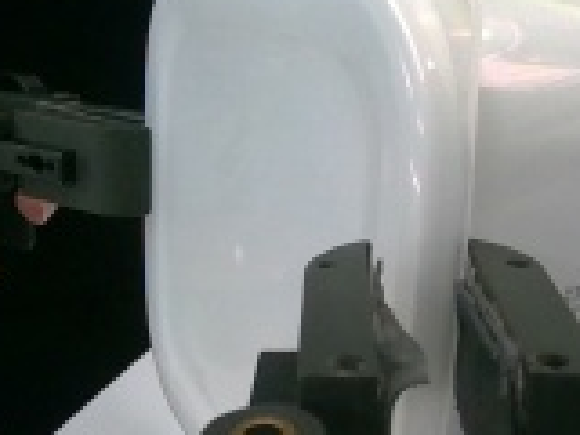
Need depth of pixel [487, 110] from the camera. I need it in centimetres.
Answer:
Approximately 12.1 cm.
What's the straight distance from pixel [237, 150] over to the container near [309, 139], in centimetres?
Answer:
Around 3.4 cm, point to point.
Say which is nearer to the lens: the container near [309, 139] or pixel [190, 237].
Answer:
I'd say the container near [309, 139].
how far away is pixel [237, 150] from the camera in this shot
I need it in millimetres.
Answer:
Looks like 177 mm.
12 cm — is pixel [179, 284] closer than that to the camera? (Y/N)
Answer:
N
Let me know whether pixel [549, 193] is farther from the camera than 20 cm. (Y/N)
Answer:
N
